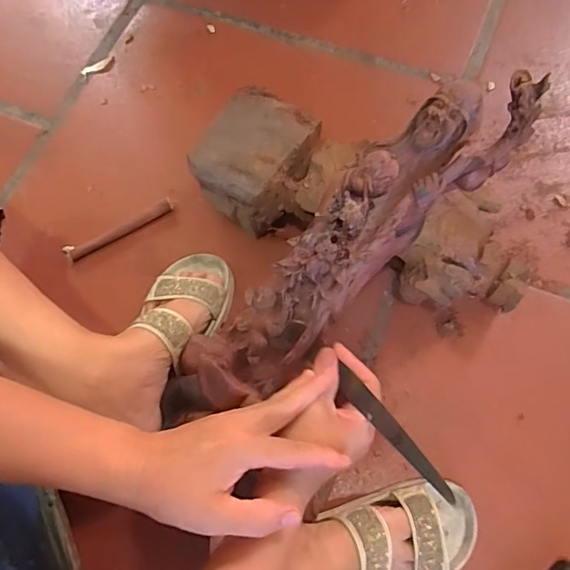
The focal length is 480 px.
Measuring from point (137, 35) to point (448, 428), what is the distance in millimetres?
691

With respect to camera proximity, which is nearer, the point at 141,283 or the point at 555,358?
the point at 555,358

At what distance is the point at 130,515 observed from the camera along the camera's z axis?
50.0cm

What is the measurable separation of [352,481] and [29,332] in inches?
13.58

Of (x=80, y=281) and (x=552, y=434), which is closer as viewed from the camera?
(x=552, y=434)

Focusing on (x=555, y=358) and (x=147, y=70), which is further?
(x=147, y=70)

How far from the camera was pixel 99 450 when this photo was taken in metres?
0.306

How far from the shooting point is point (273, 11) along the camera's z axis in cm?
72.7

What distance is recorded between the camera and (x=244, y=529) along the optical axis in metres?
0.299

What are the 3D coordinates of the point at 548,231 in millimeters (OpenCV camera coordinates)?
(314, -63, 573)

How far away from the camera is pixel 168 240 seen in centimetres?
61.1

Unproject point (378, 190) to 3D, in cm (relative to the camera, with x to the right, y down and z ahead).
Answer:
(7.9, -8.1, 40.9)

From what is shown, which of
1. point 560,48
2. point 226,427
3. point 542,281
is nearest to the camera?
point 226,427

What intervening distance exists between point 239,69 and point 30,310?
44.9cm

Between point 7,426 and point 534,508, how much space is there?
1.544ft

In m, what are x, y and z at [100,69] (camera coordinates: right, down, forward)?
(-0.269, -0.315, 0.704)

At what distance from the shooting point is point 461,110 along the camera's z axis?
406 mm

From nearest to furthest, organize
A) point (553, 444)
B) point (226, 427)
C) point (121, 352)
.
point (226, 427), point (121, 352), point (553, 444)

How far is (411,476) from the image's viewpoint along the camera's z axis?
1.607ft

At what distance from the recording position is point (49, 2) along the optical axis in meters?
0.756

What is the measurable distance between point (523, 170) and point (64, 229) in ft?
1.927

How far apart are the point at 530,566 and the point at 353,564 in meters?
0.190

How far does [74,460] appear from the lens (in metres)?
0.300
